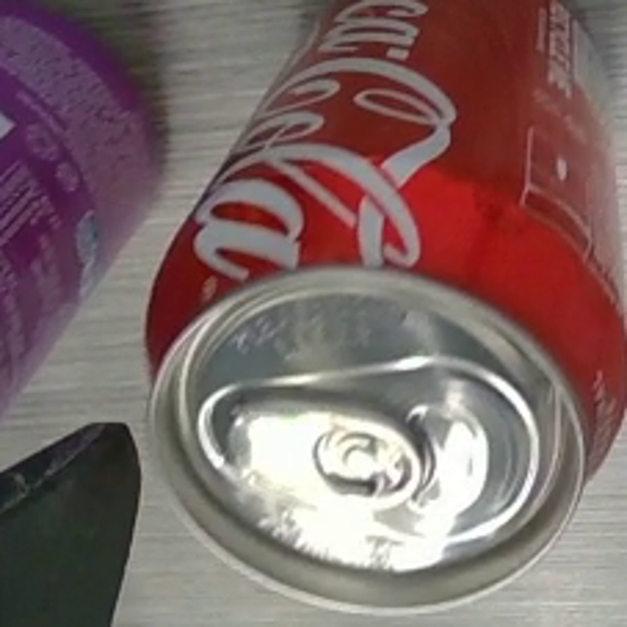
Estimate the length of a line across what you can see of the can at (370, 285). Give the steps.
True size: about 6.0 cm
Edges: (150, 302), (621, 267)
Size in the image = sqrt((621 - 150)^2 + (302 - 267)^2) = 472 px
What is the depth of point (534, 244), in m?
0.129
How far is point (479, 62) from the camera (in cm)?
15.8
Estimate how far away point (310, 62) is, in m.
0.166
